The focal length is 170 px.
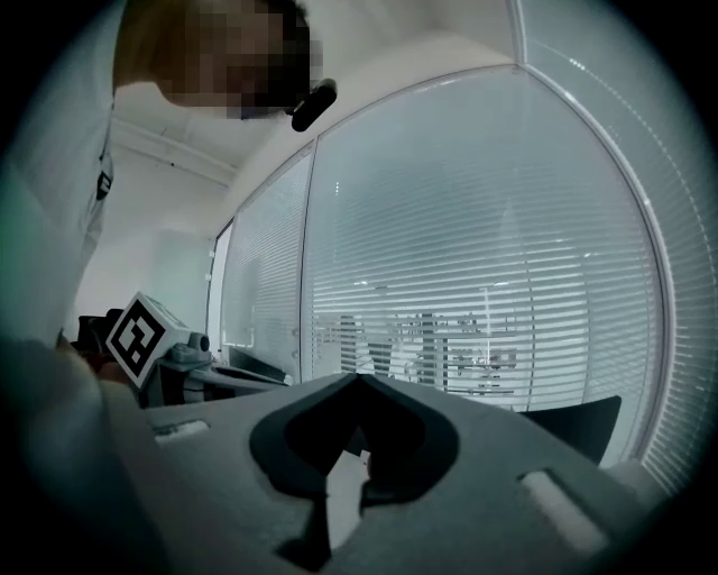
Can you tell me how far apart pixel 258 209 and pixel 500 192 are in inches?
52.28

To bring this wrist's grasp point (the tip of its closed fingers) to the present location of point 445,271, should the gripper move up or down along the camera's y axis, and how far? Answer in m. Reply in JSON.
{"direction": "up", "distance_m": 0.092}

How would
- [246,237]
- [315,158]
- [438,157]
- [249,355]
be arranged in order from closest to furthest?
[438,157]
[315,158]
[249,355]
[246,237]

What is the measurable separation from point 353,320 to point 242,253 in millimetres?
1063

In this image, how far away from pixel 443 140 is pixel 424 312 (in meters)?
0.54

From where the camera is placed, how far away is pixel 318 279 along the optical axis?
2.031 feet

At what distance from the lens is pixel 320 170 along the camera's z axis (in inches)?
27.84

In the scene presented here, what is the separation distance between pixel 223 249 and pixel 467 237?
2.00 meters

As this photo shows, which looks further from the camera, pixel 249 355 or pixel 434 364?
pixel 249 355

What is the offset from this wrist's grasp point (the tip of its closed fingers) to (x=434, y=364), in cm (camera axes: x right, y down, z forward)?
(19.3, 13.8, 27.2)

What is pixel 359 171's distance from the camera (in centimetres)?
57.5

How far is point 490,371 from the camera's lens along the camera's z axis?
305 millimetres

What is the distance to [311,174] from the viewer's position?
0.74 meters

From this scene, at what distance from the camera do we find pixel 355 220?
556mm

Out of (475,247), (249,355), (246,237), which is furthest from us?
(246,237)

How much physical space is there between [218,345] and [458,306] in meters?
1.89

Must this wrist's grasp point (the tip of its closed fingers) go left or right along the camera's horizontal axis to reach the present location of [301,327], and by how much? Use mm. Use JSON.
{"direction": "left", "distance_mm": 224}

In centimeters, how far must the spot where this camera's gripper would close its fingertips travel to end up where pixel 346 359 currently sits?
45.4

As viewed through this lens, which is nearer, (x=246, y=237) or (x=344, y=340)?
(x=344, y=340)

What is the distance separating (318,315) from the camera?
23.73 inches

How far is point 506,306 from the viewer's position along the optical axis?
30.5 centimetres

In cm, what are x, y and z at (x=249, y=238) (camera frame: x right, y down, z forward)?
(-76.9, -33.9, 103.9)

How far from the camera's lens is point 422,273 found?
42.0cm

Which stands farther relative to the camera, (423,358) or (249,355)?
(249,355)

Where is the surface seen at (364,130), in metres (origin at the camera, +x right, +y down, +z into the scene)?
(0.019, -0.697, 0.596)

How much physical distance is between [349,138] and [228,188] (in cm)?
227.0

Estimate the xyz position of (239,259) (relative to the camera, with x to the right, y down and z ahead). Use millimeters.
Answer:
(-897, -203, 1102)
